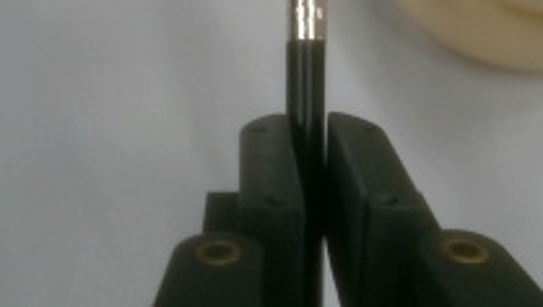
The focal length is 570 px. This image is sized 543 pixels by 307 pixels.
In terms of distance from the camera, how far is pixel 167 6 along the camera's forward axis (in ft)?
0.649

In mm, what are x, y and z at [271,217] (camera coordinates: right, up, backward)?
(0, -8, -71)

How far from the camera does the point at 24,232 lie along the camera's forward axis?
0.176 metres

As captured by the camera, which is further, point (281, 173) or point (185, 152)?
point (185, 152)

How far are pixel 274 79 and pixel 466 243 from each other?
12.7 centimetres

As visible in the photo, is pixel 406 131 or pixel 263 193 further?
pixel 406 131

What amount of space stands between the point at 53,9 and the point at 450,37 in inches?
5.41

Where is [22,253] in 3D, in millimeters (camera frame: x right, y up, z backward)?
(-77, -31, -174)

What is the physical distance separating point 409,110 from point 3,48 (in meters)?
0.141

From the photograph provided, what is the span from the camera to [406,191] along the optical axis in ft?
0.249

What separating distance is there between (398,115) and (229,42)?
6.2cm

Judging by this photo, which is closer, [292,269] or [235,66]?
[292,269]

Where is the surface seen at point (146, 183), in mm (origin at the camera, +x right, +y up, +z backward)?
(-40, -9, -180)

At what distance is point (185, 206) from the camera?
178 millimetres

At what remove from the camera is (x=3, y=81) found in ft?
0.624

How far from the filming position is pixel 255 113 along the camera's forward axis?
187 millimetres

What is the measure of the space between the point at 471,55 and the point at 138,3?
115 mm

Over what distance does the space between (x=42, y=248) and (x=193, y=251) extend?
0.412ft

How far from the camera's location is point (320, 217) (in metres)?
0.091

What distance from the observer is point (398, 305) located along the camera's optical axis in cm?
7.5

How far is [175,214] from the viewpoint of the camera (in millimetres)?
177
